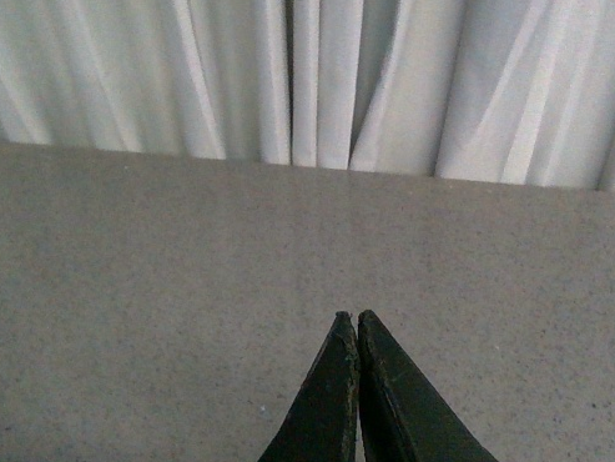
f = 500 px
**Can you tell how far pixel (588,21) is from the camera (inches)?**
17.8

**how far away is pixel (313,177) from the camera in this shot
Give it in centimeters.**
59.9

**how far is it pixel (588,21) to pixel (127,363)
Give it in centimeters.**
50.5

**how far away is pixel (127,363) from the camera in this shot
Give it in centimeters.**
38.4

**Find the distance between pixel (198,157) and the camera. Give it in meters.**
0.655

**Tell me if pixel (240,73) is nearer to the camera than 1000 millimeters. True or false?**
true

